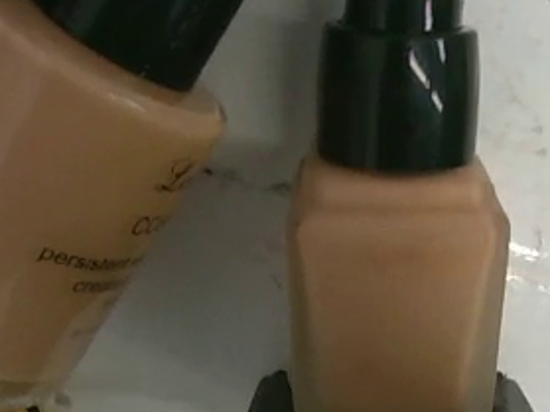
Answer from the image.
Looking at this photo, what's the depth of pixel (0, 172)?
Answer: The depth is 9.7 centimetres.
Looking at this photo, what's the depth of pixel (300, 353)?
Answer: The depth is 11.6 centimetres.
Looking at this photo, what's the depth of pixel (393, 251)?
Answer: The depth is 10.7 centimetres.
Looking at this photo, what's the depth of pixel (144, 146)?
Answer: The depth is 9.9 centimetres.
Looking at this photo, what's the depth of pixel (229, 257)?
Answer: The depth is 14.3 centimetres.
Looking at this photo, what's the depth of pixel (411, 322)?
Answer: The depth is 11.1 centimetres.
